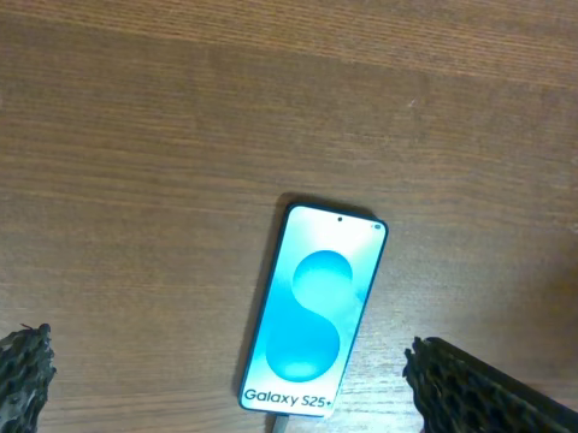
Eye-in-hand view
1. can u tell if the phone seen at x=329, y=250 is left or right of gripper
The phone seen at x=329, y=250? right.
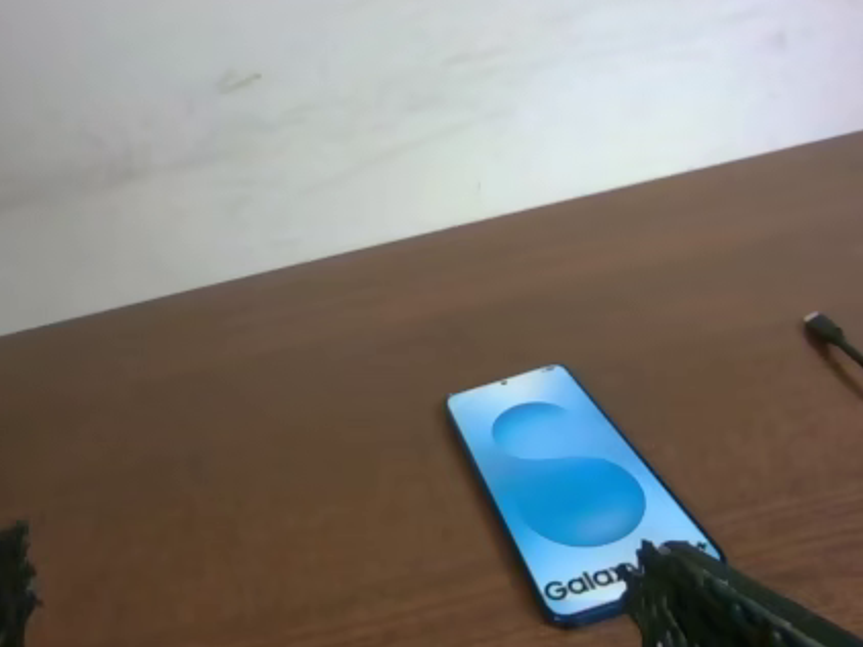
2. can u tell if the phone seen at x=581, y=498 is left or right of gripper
The phone seen at x=581, y=498? right.
